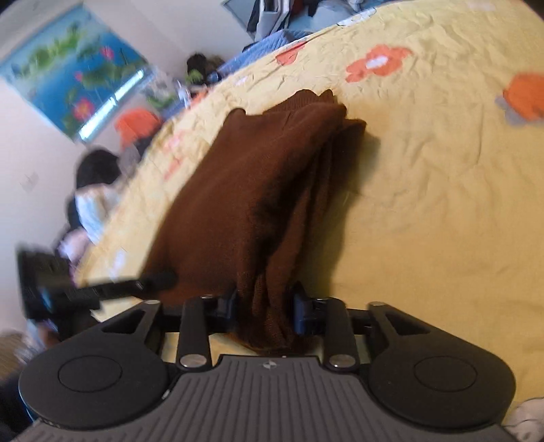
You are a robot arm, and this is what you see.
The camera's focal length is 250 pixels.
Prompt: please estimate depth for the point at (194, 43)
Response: approximately 2353 millimetres

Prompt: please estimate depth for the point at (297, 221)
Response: approximately 142 millimetres

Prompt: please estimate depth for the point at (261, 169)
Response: approximately 157 millimetres

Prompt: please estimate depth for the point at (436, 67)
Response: approximately 181 millimetres

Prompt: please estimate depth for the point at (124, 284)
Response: approximately 200 millimetres

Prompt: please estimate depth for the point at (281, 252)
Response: approximately 135 millimetres

